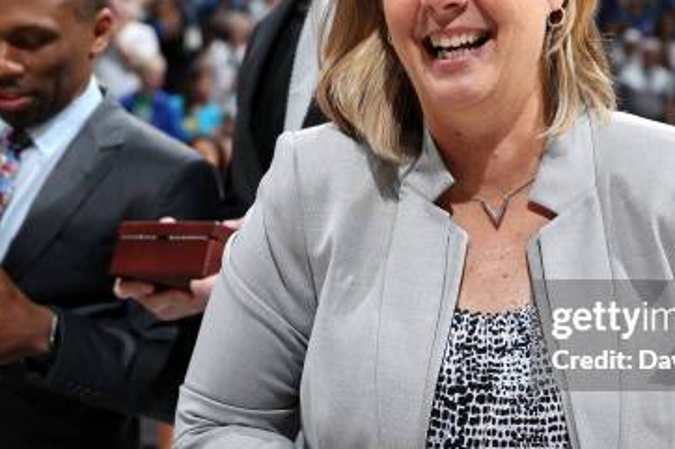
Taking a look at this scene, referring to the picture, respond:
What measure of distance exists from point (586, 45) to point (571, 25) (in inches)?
1.3

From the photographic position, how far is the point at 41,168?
2.33 meters

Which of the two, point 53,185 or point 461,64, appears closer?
point 461,64

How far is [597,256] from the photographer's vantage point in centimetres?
150

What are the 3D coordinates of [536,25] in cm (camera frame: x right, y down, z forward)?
(20, -20, 153)

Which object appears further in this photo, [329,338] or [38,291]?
[38,291]

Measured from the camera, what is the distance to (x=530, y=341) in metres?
1.48

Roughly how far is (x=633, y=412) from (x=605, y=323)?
0.09 metres

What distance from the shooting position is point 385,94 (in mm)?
1635

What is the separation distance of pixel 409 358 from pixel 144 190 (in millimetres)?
934

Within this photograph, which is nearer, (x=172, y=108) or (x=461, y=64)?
(x=461, y=64)

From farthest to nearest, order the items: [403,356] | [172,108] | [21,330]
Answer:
[172,108] → [21,330] → [403,356]

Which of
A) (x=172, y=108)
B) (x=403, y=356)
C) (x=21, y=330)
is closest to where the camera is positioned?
(x=403, y=356)

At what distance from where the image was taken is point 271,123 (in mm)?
2244

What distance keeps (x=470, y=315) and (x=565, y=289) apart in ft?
0.31

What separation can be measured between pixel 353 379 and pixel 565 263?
23cm

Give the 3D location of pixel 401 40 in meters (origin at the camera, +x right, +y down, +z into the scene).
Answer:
(0.06, -0.18, 1.52)

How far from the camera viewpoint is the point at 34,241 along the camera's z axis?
227 centimetres

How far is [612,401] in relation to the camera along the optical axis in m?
1.45

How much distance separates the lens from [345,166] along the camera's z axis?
1596mm

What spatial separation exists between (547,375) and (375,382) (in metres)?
0.16

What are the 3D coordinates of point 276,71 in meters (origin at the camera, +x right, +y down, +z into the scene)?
(-0.09, -0.22, 2.27)

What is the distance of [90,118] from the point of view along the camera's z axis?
2366 millimetres
